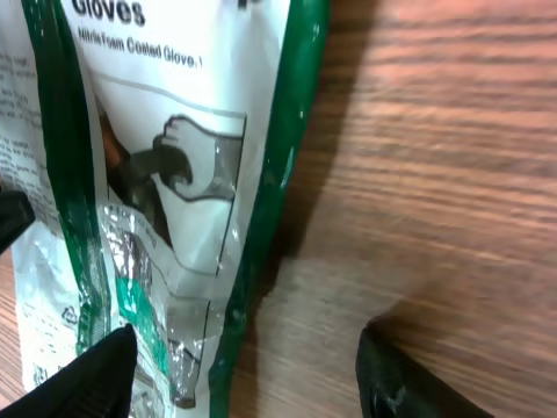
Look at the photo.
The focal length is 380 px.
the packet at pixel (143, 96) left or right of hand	left
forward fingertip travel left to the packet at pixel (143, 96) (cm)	1.5
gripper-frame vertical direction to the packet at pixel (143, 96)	up
